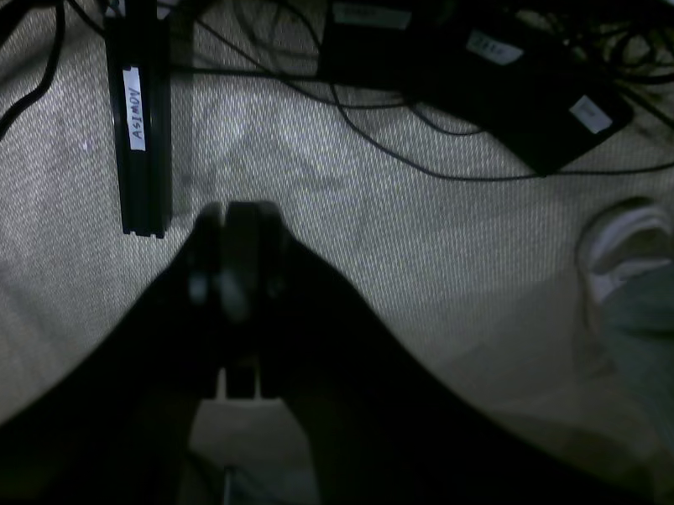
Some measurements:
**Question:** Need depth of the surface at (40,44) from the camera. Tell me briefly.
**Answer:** I'd say 539 millimeters.

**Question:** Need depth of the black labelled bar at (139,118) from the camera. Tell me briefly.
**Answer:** I'd say 534 millimeters.

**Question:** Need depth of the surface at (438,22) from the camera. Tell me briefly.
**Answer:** I'd say 493 millimeters.

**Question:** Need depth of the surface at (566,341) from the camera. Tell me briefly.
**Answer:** I'd say 853 millimeters.

